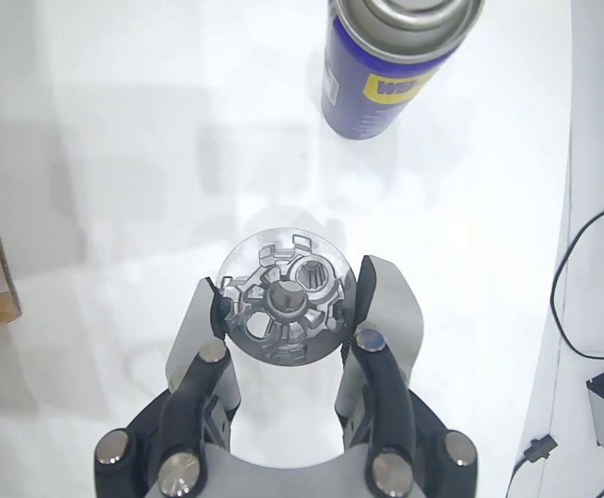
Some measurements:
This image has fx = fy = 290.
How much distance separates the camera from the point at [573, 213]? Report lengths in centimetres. 72.8 centimetres.
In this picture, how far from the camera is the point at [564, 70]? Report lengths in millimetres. 159 millimetres.
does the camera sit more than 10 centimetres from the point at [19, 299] Yes.
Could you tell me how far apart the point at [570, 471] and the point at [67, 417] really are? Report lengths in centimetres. 134.0 centimetres.
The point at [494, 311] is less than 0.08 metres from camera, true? No.
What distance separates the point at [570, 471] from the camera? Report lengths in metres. 0.804 metres.
